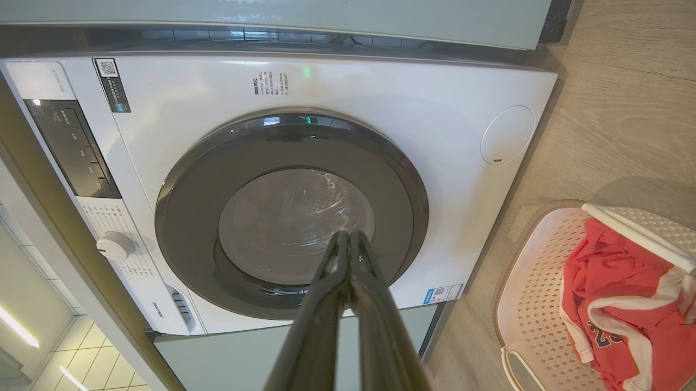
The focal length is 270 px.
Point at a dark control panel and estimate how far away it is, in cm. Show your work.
Location: (76, 152)
Endpoints: (49, 99), (101, 197)
Size in pixels = √((101 - 49)² + (197 - 99)²) = 111 px
True size ≈ 15.9 cm
Depth = focal length · true size / size in pixels = 270 · 15.9 / 111 = 38.7 cm
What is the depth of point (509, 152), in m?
0.515
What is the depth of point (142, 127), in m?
0.390
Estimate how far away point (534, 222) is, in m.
0.378
